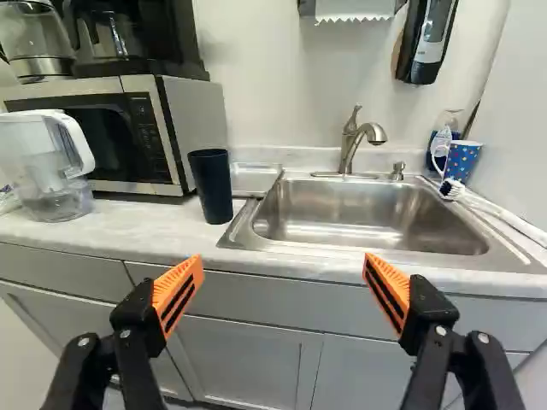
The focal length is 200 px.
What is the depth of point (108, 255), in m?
0.43
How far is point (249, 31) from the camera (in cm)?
70.1
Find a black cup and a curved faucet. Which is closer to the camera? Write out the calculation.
Black cup: pixel (209, 164), depth ≈ 42.8 cm
Curved faucet: pixel (352, 134), depth ≈ 70.6 cm
Compare the depths: 42.8 < 70.6
Closer to the camera: black cup
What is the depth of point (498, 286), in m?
0.33
